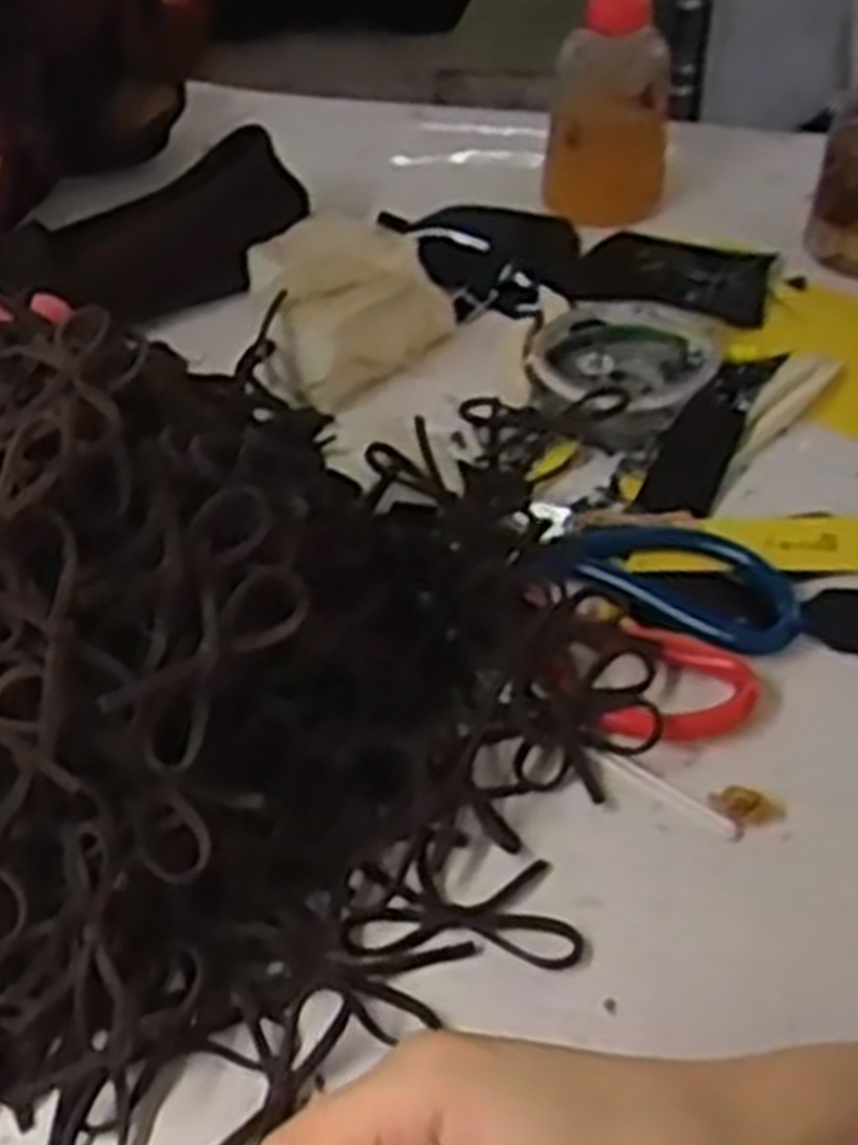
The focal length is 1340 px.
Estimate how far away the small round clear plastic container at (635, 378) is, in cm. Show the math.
Edges: (524, 363), (722, 363)
True size: about 9.2 cm
Size in pixels = 722 - 524 = 198 px
Distance from the camera = focal length * true size / size in pixels = 1340 * 9.2 / 198 = 62.3 cm
